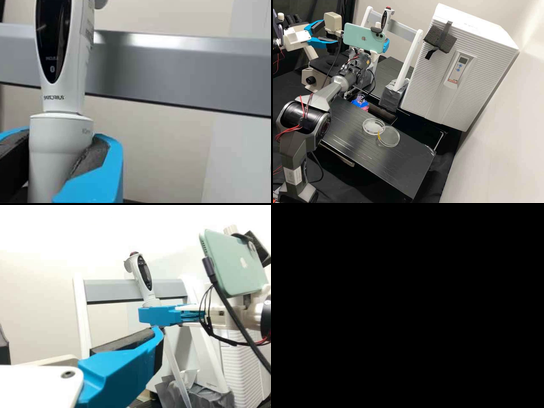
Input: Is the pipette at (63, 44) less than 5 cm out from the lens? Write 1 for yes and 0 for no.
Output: 0
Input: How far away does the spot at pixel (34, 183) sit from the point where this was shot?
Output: around 11.4 cm
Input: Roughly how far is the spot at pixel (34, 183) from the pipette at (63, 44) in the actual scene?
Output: around 5.8 cm
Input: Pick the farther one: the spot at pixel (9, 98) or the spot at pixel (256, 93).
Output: the spot at pixel (9, 98)
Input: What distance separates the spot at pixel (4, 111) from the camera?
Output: around 103.6 cm
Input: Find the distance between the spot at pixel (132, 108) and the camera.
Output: around 88.4 cm
